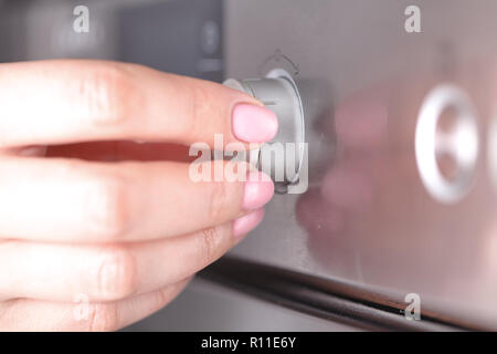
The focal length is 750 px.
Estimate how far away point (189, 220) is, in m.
0.225
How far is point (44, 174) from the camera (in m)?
0.214
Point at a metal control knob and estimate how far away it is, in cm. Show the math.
Location: (288, 123)
Opposite edges: (270, 72), (285, 191)
Size in the image = sqrt((285 - 270)^2 + (191 - 72)^2) = 120 px
Physical size: about 3.7 cm
Depth = focal length * physical size / size in the image = 750 * 3.7 / 120 = 23.1 cm
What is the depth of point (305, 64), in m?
0.223
